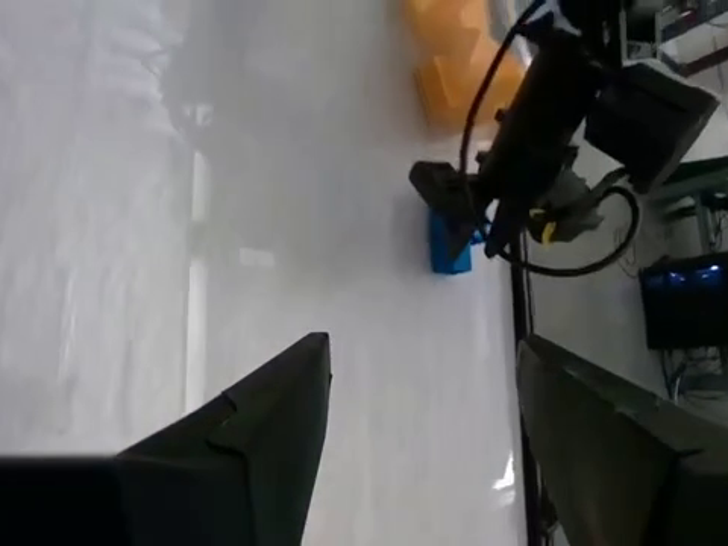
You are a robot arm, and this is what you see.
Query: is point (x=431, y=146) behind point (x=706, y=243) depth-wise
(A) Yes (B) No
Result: (B)
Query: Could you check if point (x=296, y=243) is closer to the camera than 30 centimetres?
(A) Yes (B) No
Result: (B)
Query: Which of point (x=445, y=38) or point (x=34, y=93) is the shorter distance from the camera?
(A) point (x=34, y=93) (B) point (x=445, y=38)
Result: (A)
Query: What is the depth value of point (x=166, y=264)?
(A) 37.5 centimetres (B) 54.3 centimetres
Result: (A)
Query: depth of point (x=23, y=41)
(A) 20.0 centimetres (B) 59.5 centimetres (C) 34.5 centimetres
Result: (C)
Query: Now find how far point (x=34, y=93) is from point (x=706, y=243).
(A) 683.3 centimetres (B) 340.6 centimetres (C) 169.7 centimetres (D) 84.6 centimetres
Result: (B)
